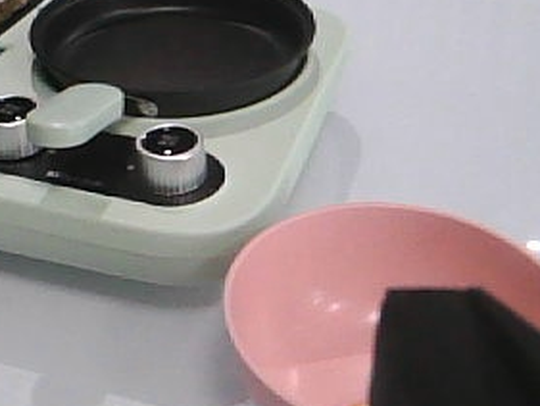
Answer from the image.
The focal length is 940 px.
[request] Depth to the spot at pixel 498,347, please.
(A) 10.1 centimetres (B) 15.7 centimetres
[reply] A
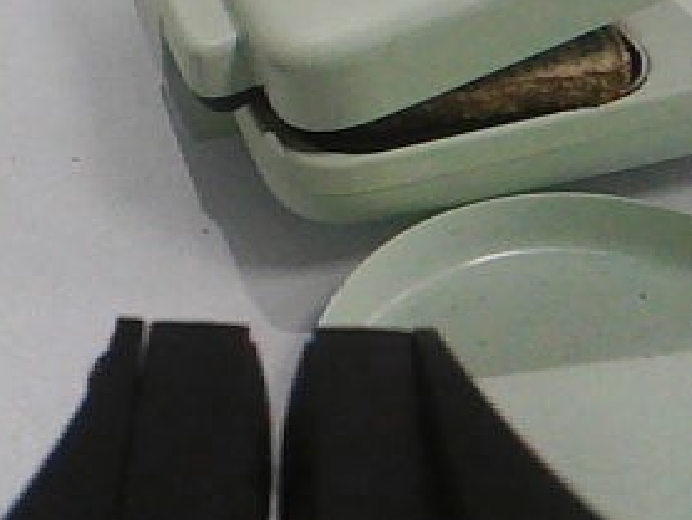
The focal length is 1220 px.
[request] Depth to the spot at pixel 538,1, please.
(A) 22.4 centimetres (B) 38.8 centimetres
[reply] B
